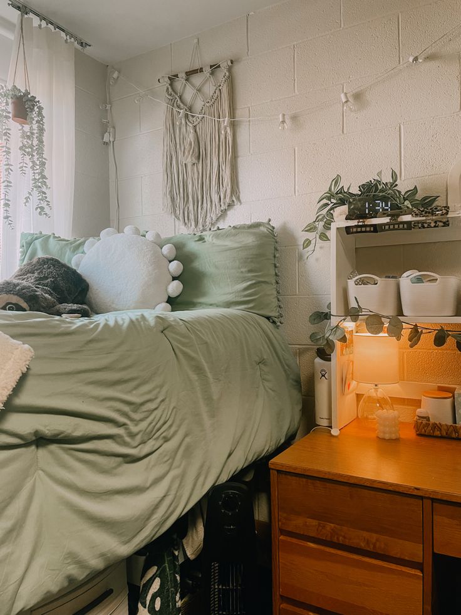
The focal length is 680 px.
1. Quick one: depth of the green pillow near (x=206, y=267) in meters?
approx. 2.30 m
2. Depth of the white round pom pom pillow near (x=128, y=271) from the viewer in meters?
approx. 2.22 m
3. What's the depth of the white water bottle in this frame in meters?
approx. 2.16 m
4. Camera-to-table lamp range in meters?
approx. 2.13 m
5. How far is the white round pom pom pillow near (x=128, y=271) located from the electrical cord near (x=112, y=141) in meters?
approx. 0.89 m
